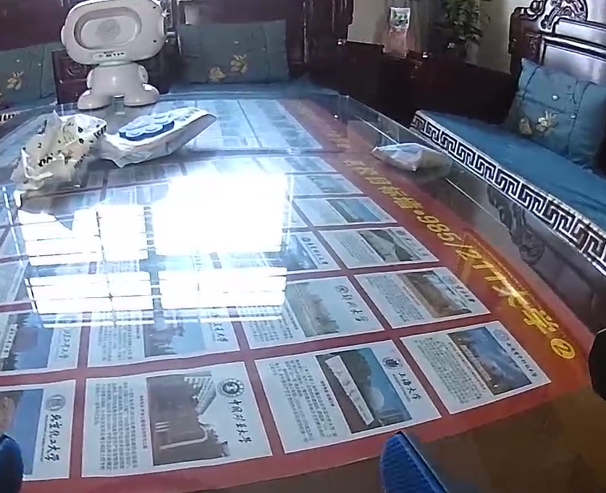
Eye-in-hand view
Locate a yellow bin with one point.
No yellow bin in view, so I can't say.
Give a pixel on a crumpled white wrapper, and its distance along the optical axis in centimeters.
55,150, 51.1 cm
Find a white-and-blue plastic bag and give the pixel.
157,128
